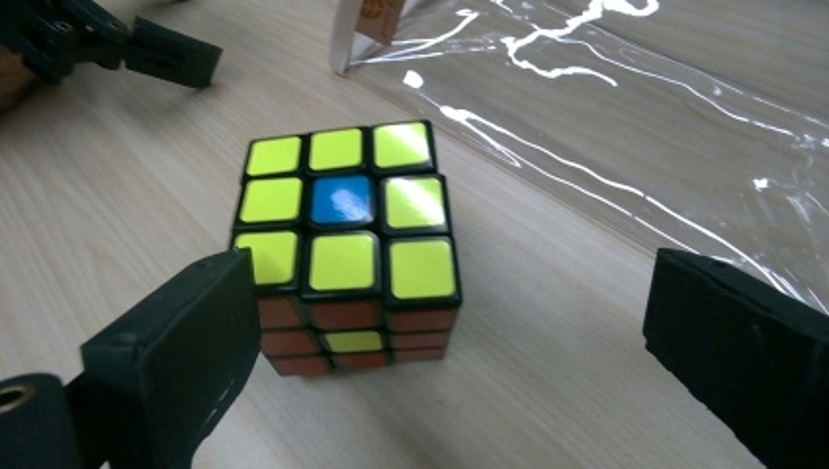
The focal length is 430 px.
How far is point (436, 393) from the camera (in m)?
0.141
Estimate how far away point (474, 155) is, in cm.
19.0
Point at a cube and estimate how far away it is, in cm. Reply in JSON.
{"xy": [343, 219], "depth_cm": 11.1}
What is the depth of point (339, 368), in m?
0.140
